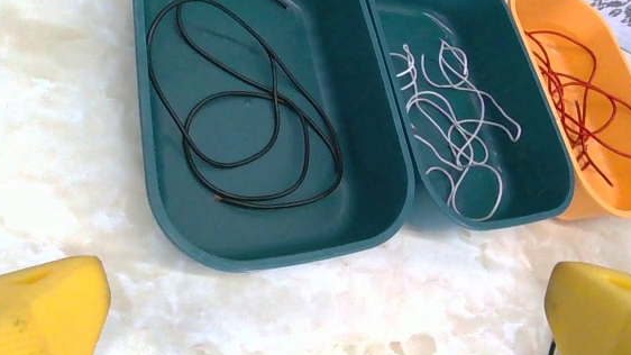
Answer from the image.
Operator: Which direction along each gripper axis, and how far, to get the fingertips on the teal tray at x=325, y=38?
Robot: Left by 0.1 inches / down by 1.2 inches / forward by 11.6 inches.
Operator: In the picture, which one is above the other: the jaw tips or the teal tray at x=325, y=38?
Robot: The teal tray at x=325, y=38.
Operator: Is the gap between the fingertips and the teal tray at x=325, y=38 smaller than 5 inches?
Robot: No.
